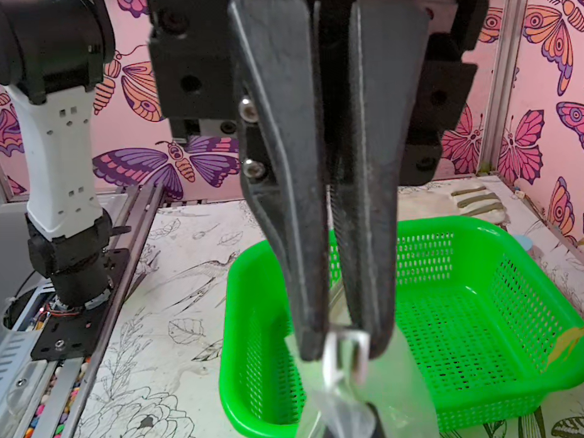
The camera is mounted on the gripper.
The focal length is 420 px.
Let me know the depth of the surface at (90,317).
The surface at (90,317) sits about 63.0cm away.

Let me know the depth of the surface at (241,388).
The surface at (241,388) sits about 42.4cm away.

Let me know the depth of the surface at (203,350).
The surface at (203,350) sits about 57.7cm away.

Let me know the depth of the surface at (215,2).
The surface at (215,2) sits about 11.3cm away.

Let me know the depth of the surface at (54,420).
The surface at (54,420) sits about 52.2cm away.

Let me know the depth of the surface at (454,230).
The surface at (454,230) sits about 58.7cm away.

